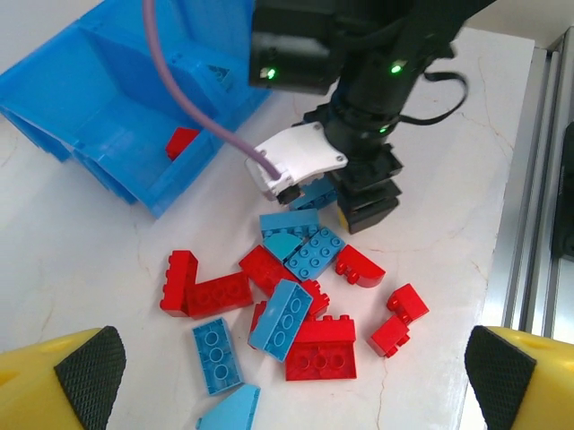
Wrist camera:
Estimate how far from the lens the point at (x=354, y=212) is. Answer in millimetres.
322 millimetres
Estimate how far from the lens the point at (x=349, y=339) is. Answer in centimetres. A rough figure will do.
32 centimetres
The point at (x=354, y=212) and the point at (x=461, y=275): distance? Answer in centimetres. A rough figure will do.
15 centimetres
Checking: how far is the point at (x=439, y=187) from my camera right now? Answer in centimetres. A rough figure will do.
42 centimetres
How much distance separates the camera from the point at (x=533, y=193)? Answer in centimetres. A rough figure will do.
42 centimetres
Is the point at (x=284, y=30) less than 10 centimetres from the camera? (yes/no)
no
